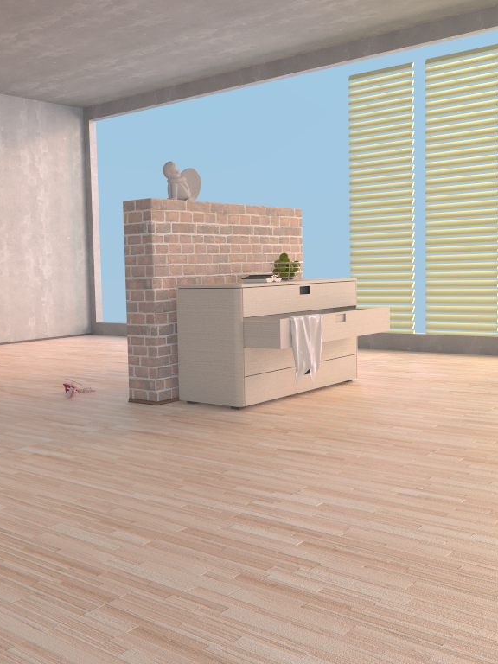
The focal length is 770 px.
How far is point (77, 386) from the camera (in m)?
4.440
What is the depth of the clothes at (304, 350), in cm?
375.0
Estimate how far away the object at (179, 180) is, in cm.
416.3
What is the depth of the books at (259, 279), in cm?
411.1
